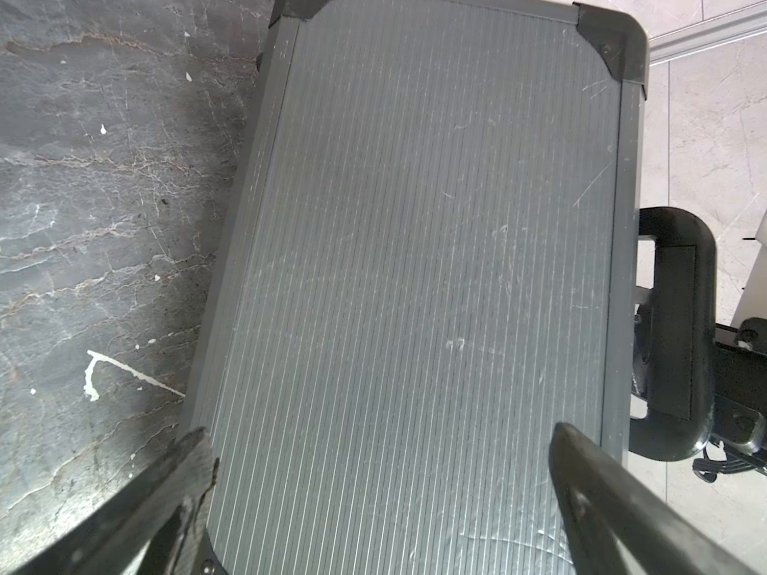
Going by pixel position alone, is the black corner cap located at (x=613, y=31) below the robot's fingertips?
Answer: no
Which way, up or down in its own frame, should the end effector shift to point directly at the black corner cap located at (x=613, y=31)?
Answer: up
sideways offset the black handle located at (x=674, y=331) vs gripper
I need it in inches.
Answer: right 6.0 in
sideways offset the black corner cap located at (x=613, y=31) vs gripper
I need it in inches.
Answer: right 5.0 in
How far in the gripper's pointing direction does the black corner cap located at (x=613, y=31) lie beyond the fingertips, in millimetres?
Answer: 157 mm
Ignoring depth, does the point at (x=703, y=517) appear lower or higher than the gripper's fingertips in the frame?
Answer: lower
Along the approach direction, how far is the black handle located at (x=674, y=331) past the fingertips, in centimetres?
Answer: 8.0 cm
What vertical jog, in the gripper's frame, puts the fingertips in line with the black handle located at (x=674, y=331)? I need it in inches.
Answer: down 0.9 in
